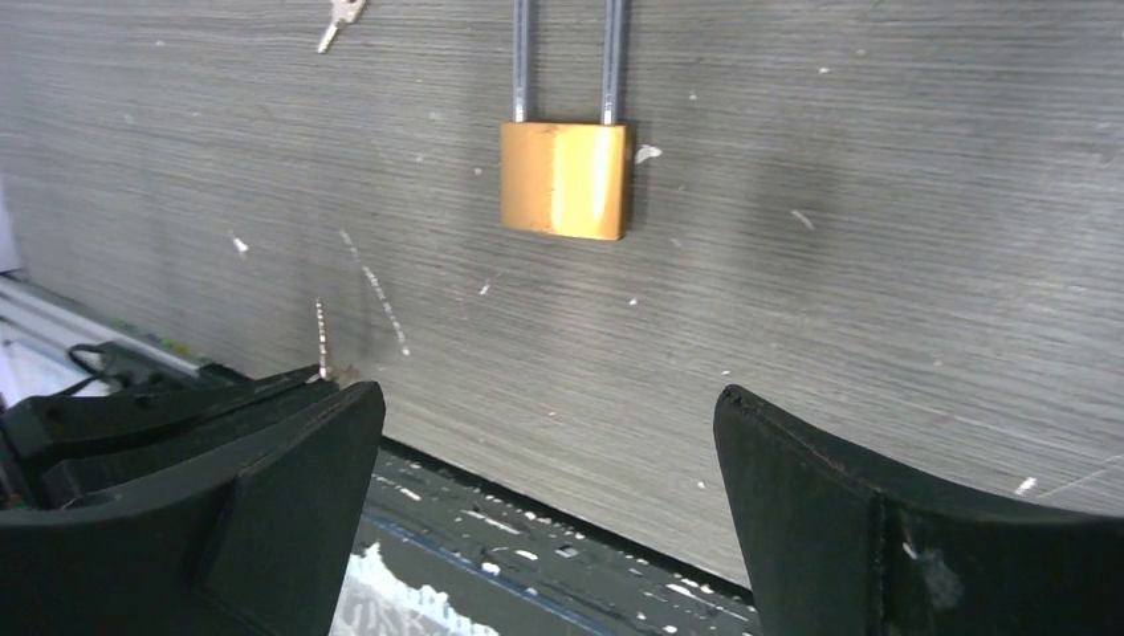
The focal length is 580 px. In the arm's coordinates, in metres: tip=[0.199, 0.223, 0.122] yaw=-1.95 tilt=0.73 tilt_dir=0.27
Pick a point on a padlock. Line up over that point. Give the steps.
Padlock: at (563, 159)
Going straight down, the gripper lands at: (673, 295)
Offset right in the image ≈ -0.042 m
Offset up in the image ≈ 0.056 m
Image right, in the arm's axes = (cos(yaw), sin(yaw)) = (cos(-1.95), sin(-1.95)) = (-0.370, -0.929)
Image up, in the arm's axes = (-sin(yaw), cos(yaw)) = (0.929, -0.370)
Move = offset right × image right + offset up × image up = -0.042 × (-0.370, -0.929) + 0.056 × (0.929, -0.370) = (0.068, 0.018) m
New position = tip + move = (0.199, 0.223) + (0.068, 0.018) = (0.267, 0.241) m
Length of the move = √(0.068² + 0.018²) = 0.070 m
Lined up before moving (within 0.02 m)? 0.070 ≥ 0.02, so no
